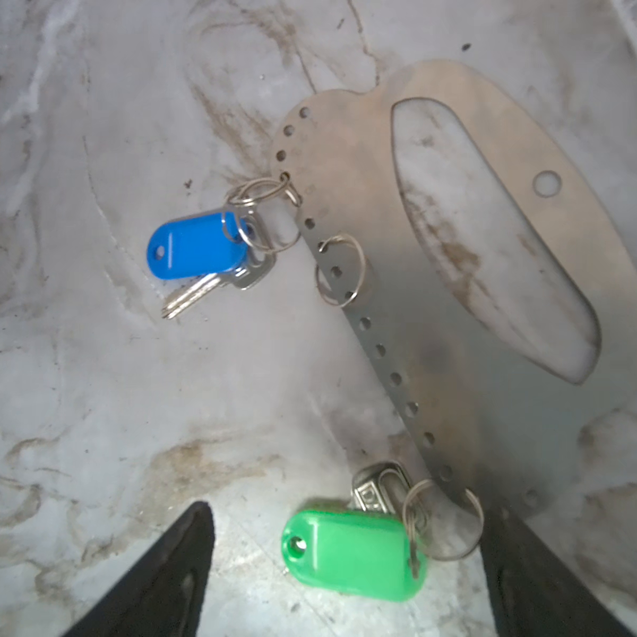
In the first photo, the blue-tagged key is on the left.
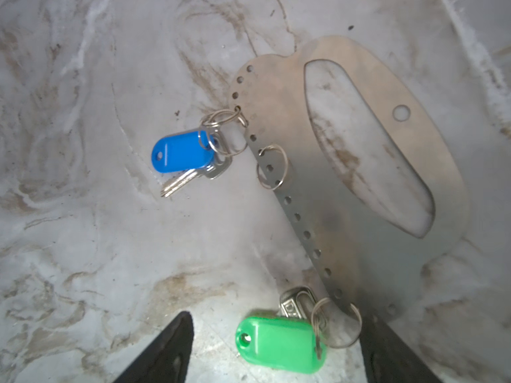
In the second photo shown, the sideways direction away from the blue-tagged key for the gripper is right.
